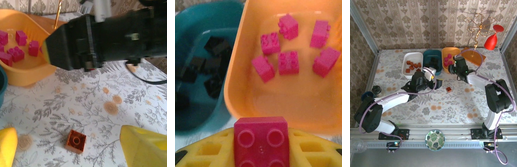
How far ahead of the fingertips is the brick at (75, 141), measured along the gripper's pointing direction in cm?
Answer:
11.0
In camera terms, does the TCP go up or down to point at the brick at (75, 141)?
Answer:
down
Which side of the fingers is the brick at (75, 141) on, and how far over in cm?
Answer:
right 1.7
